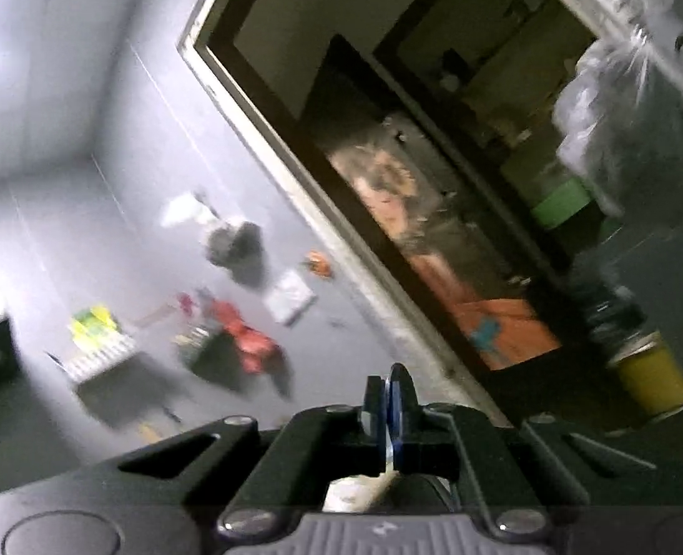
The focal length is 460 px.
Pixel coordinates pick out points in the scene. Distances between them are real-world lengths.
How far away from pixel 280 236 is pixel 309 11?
1169 mm

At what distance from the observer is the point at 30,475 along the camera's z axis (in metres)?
1.029

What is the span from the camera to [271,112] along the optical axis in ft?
3.734

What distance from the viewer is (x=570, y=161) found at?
50.4 centimetres

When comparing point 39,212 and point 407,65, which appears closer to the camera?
point 39,212

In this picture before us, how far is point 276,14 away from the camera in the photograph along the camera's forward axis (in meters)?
1.655

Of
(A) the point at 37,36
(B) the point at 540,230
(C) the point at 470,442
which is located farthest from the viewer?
(B) the point at 540,230

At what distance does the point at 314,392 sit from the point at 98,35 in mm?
1356

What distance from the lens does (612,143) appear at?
0.450m

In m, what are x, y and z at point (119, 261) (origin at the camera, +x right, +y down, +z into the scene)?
(-0.802, -0.059, 1.533)

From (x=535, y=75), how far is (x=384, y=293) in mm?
1300

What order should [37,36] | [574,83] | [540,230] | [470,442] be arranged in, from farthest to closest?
[540,230]
[37,36]
[574,83]
[470,442]

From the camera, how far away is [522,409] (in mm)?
1054

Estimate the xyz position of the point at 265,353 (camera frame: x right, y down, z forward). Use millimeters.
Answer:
(-218, 216, 1299)

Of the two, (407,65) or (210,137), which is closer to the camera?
(210,137)

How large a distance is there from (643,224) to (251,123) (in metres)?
0.902

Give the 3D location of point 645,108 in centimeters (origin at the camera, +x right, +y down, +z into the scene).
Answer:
(34.5, -19.9, 42.4)

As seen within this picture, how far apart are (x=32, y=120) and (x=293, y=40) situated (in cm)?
111.9

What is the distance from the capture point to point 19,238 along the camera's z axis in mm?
1361

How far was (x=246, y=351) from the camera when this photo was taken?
51.40 inches

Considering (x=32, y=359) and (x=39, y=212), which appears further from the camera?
(x=39, y=212)

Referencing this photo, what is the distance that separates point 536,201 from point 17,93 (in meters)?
2.084

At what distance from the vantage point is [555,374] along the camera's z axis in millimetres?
1646
